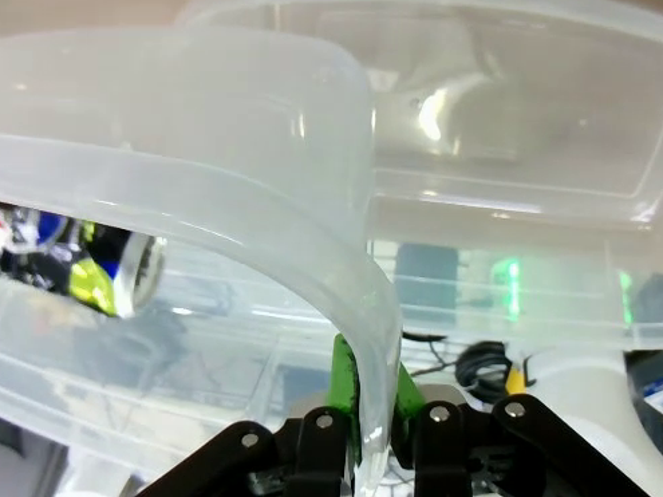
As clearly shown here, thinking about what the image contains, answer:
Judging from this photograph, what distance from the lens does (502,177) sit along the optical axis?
0.324m

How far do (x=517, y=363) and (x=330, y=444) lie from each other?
41.3 centimetres

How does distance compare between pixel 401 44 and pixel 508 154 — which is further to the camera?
pixel 508 154

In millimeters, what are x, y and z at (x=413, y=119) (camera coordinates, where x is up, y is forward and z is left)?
(84, 307, -53)

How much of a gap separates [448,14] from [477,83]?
4.9 centimetres

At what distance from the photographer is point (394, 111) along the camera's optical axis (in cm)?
30.5

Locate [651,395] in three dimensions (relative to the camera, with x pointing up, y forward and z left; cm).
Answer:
(-46.0, 123.3, -99.1)

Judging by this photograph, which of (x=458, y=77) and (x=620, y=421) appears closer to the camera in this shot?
(x=458, y=77)

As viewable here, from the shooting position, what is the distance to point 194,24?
0.269 m

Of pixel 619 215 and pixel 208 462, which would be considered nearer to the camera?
pixel 208 462

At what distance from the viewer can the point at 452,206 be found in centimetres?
35.2

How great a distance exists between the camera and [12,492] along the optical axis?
235.0 cm

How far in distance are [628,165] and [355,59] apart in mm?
201

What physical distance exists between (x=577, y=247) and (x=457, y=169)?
125 millimetres

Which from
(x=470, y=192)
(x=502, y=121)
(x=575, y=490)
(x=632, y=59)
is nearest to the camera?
(x=575, y=490)

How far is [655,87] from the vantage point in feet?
0.808

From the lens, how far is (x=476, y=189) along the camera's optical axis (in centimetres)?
33.6

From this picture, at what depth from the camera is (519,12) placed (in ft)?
0.786

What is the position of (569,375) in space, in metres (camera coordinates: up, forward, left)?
(-0.120, 0.410, -0.224)

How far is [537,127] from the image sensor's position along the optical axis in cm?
29.0

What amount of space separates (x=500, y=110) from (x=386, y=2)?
0.326ft

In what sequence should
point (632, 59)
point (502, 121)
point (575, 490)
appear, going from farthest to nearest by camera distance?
point (502, 121)
point (632, 59)
point (575, 490)

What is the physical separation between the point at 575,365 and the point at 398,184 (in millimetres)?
251
